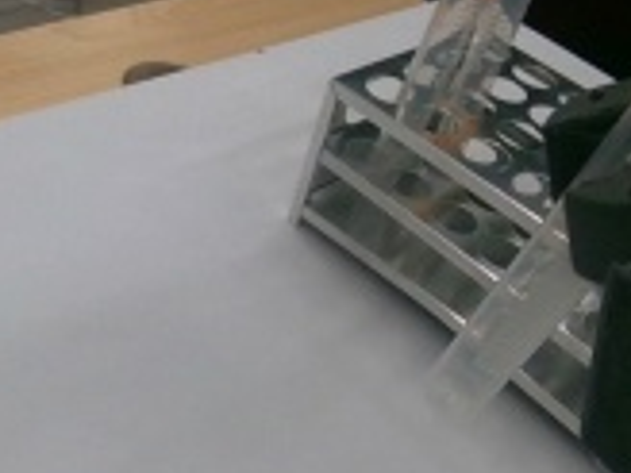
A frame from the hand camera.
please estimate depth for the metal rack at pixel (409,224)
33.2 cm
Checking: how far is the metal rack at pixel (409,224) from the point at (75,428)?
14.8 cm
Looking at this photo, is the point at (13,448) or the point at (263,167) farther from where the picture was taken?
The point at (263,167)
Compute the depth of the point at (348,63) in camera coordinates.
50.6 cm
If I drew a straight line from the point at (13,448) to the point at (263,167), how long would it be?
19.5 cm
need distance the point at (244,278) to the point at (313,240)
4.4 cm
